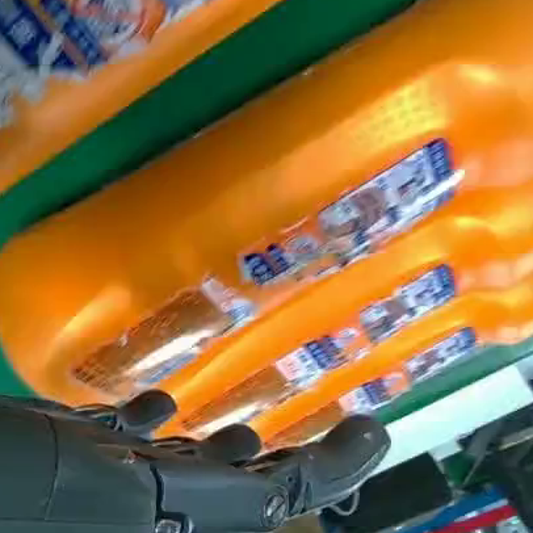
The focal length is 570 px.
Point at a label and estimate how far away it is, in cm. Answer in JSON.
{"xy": [328, 242], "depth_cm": 19.0}
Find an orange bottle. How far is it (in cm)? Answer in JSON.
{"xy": [452, 101], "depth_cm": 16.9}
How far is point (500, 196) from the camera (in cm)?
22.6
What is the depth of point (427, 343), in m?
0.31
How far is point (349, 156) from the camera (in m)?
0.17
